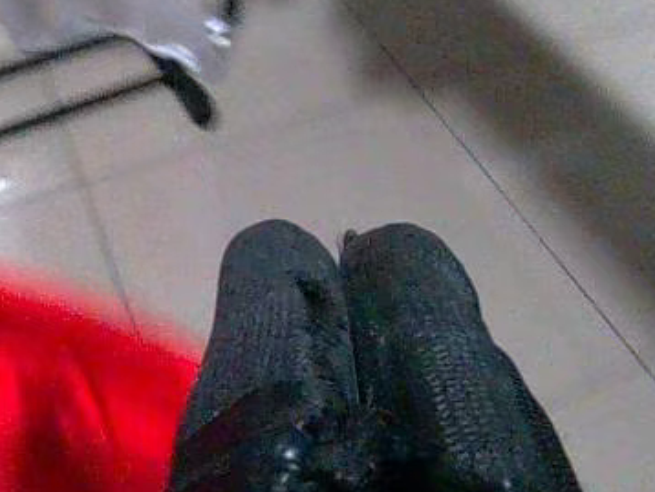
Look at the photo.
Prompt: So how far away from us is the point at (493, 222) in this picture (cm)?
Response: 103 cm.

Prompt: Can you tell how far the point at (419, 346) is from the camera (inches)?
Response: 3 in.

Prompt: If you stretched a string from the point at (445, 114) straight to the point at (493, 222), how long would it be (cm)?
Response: 22 cm.

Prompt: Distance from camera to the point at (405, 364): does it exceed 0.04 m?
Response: Yes.

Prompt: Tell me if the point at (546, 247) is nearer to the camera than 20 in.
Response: No.

